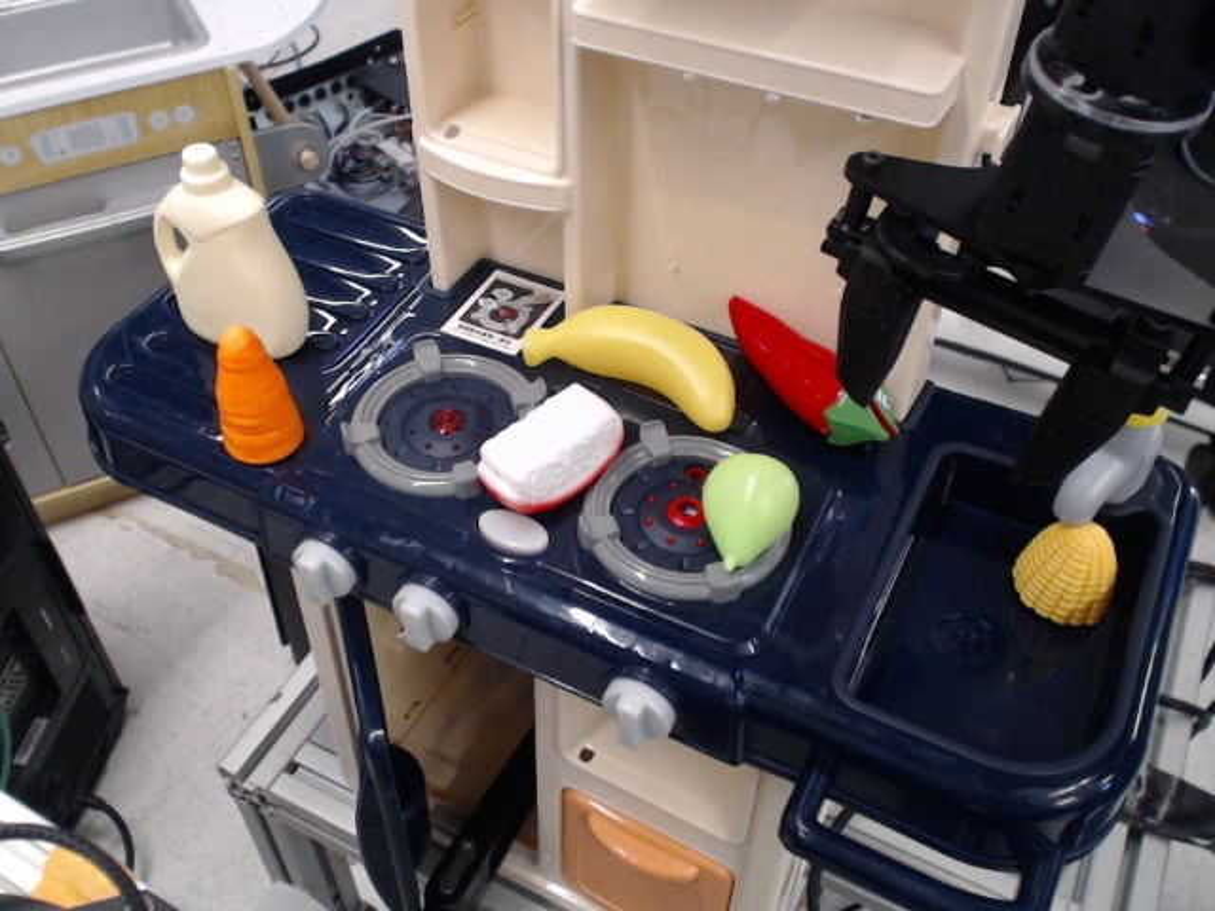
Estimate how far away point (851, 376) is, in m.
0.329
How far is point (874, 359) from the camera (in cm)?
31.9
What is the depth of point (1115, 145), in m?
0.237
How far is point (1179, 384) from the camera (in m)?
0.282
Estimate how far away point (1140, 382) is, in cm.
27.7
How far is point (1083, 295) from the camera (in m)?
0.274
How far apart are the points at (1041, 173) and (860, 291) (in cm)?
5.9
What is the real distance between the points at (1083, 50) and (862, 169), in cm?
6.5
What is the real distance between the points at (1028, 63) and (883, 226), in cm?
5.9
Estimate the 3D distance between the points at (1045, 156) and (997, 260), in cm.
3.0
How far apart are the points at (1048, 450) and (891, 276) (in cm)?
6.4
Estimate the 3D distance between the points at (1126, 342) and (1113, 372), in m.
0.009
